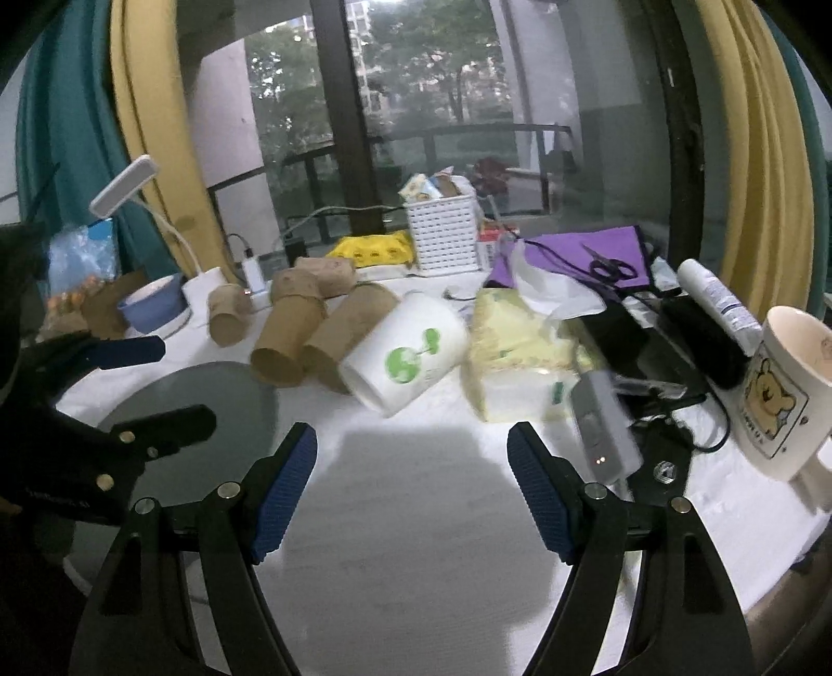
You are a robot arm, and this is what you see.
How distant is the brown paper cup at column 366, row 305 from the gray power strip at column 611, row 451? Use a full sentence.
From the gray power strip at column 611, row 451 to the brown paper cup at column 366, row 305 it is 22.2 centimetres.

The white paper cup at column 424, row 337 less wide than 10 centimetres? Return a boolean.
True

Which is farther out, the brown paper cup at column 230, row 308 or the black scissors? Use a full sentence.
Given the brown paper cup at column 230, row 308 and the black scissors, the farther one from the lens is the brown paper cup.

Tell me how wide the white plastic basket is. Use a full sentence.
Measured across, the white plastic basket comes to 9.4 centimetres.

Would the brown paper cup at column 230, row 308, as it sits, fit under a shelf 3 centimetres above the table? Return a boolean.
False

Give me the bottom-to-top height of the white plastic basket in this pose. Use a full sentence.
The white plastic basket stands 10.2 centimetres high.

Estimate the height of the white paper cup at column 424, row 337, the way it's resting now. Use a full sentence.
In this pose, the height of the white paper cup at column 424, row 337 is 6.5 centimetres.

